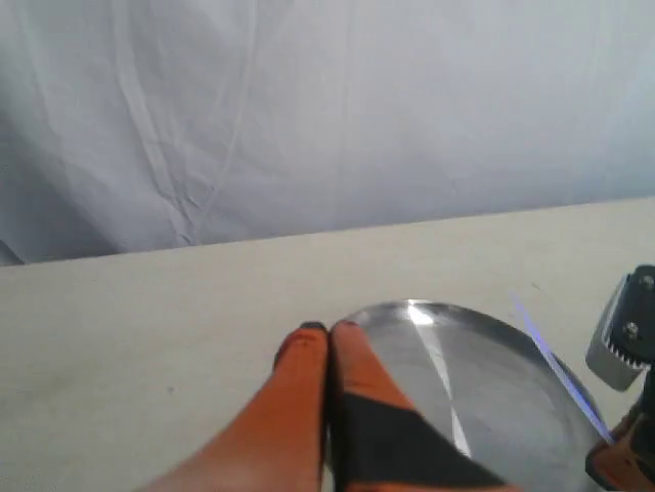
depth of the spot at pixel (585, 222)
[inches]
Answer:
Looks like 34.3 inches.
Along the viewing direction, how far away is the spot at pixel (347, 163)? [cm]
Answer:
Close to 88.0 centimeters.
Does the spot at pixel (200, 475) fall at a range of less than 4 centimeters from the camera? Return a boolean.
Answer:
False
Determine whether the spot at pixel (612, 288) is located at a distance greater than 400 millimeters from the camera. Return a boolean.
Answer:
True
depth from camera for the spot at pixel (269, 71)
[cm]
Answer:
75.9 centimeters, roughly.
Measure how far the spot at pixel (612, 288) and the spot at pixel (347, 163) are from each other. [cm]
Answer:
~44.4 centimeters
